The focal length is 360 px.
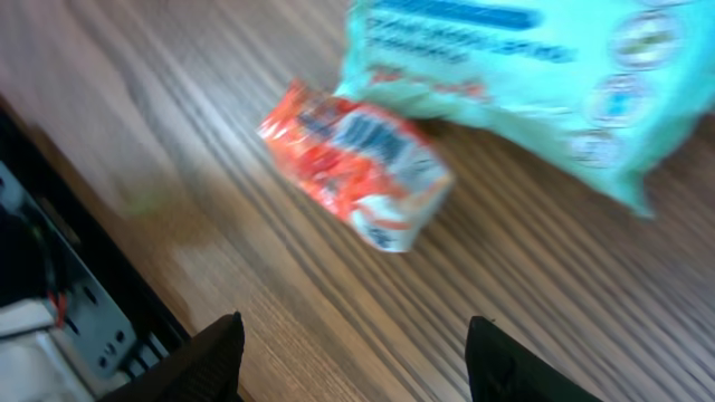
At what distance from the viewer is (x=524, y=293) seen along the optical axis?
0.517 ft

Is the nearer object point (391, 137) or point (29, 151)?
point (391, 137)

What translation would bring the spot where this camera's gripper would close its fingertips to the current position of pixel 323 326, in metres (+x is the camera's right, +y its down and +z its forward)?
(-0.017, 0.036, 0.109)

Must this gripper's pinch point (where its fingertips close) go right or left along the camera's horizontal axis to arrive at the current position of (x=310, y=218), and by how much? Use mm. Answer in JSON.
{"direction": "left", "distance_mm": 23}

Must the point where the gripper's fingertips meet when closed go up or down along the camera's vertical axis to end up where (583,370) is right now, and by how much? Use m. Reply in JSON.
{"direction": "down", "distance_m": 0.038}

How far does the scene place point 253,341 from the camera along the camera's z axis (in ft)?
0.749

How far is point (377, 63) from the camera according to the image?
127mm

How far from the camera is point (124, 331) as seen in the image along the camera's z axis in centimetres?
23.1

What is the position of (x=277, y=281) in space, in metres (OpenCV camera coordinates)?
(-0.044, 0.048, 0.211)

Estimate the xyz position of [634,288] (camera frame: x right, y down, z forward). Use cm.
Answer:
(11.0, 3.5, 14.1)

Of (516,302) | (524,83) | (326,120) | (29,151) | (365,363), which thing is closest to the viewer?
(524,83)

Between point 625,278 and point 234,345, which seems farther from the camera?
point 625,278

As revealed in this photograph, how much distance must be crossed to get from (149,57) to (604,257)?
25.8 centimetres

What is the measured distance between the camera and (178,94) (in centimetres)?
21.2

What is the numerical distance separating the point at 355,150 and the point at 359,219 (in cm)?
2.4

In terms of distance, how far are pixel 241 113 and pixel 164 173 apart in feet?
0.243

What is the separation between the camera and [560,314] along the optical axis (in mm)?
154

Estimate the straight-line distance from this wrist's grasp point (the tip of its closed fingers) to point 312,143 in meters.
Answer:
0.064

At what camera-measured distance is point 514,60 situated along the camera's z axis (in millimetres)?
104

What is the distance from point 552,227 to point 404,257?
66mm

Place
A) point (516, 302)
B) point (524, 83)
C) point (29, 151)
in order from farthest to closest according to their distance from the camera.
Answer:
point (29, 151) → point (516, 302) → point (524, 83)

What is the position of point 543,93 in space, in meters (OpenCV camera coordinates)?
(0.055, -0.031, 0.104)

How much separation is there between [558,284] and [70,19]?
1.062 ft

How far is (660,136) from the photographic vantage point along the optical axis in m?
0.098

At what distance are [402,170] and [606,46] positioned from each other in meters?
0.064

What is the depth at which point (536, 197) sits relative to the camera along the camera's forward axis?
14.8 centimetres

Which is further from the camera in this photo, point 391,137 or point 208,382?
point 391,137
